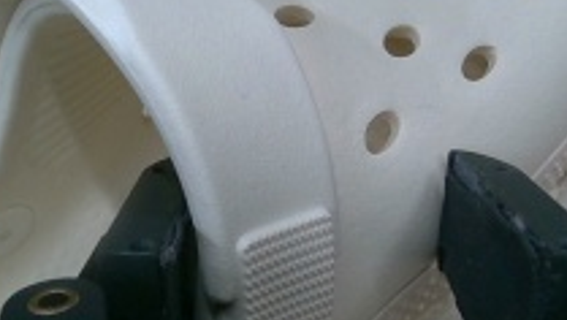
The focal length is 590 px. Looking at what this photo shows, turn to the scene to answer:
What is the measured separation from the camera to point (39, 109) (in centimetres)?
13.5

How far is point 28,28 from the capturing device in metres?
0.11

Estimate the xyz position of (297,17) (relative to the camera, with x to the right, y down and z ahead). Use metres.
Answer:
(0.002, -0.025, 0.104)

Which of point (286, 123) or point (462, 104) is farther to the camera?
point (462, 104)

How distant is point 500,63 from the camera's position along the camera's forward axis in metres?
0.10

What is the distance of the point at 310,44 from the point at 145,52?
0.03 m

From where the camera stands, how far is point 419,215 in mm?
96

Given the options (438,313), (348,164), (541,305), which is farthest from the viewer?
(438,313)

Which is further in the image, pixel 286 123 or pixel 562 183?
pixel 562 183

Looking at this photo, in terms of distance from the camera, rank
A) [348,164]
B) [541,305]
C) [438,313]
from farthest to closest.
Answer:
[438,313]
[348,164]
[541,305]

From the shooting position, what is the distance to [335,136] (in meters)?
0.09

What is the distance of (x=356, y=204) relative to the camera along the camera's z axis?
0.297 ft

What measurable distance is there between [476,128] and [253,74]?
4.4 centimetres

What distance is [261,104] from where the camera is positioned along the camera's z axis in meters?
0.08

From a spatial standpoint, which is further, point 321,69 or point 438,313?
point 438,313

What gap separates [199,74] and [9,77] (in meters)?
0.07

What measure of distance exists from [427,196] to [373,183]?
1.1 centimetres

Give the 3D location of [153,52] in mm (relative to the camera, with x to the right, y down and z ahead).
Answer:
(-16, -13, 74)

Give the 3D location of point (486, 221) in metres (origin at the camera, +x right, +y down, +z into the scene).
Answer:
(0.028, 0.008, 0.081)

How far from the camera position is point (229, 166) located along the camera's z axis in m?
0.07

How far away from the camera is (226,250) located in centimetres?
7.4

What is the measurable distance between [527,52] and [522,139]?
1.6 centimetres

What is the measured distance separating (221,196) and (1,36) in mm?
72
